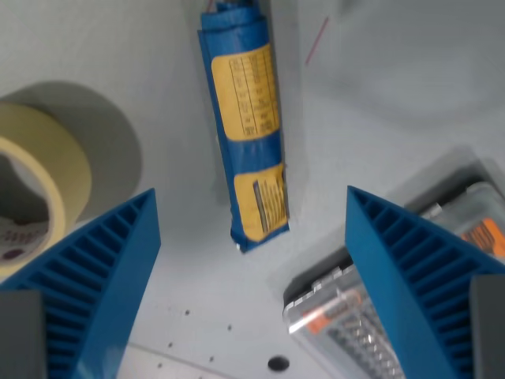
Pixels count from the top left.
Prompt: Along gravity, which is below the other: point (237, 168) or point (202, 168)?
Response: The one that's lower is point (202, 168).

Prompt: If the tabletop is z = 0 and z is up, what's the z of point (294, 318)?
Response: Point (294, 318) is 2 cm above the tabletop.

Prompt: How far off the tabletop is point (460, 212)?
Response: Relative to the tabletop, the height of point (460, 212) is 2 cm.

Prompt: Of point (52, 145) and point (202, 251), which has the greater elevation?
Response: The one that's higher is point (52, 145).

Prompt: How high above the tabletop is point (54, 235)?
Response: Relative to the tabletop, the height of point (54, 235) is 5 cm.

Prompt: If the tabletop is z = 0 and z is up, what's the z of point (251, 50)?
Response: Measured up from the tabletop, point (251, 50) is at 3 cm.

